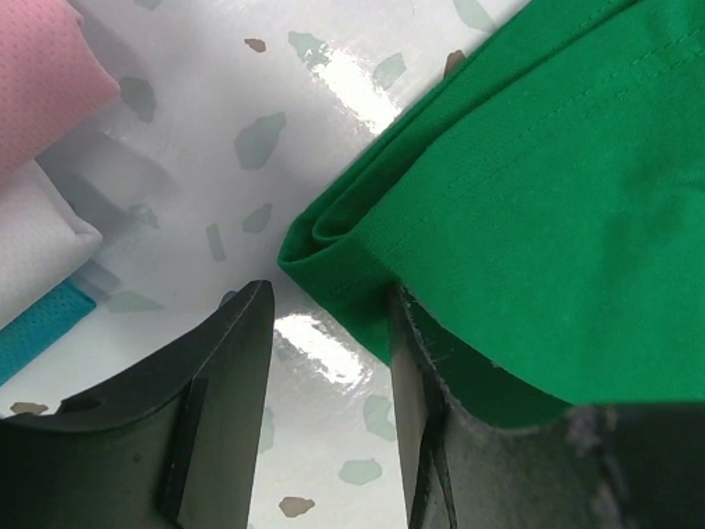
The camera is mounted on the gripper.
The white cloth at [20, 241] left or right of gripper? left
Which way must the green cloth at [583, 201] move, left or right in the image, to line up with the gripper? left
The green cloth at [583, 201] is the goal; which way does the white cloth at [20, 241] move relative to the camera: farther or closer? farther
